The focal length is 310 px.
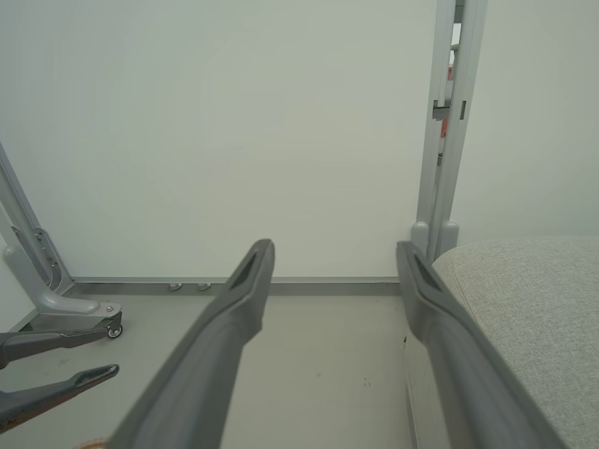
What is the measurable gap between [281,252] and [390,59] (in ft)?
1.530

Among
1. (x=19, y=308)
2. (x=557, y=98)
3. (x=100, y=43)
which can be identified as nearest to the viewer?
(x=557, y=98)

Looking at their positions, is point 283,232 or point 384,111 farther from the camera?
point 283,232

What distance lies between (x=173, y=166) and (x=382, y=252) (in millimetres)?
501

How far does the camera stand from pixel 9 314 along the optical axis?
68.4cm

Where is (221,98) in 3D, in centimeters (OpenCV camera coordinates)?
(-14.6, -24.0, 59.3)

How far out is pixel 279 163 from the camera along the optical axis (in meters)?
0.637

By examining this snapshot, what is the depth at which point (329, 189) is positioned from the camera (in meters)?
0.651

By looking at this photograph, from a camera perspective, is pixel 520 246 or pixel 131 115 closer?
pixel 520 246

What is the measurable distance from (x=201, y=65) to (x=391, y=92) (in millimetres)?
353

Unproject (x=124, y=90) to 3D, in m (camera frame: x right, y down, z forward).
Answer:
(-0.336, -0.258, 0.607)

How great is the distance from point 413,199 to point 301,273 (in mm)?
321

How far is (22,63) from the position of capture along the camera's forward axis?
60.3cm

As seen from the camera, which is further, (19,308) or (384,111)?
(19,308)

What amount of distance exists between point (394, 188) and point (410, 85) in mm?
199

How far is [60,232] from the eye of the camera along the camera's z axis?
31.03 inches

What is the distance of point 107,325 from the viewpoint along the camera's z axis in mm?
723

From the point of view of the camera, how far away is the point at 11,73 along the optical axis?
24.20 inches

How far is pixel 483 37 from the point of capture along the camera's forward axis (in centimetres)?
48.5

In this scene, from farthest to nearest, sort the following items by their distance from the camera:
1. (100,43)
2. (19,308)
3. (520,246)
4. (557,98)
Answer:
1. (19,308)
2. (100,43)
3. (557,98)
4. (520,246)

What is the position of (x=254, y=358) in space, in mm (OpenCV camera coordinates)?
(-94, 284, 655)

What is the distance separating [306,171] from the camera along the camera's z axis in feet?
2.095

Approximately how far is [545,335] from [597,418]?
75 millimetres
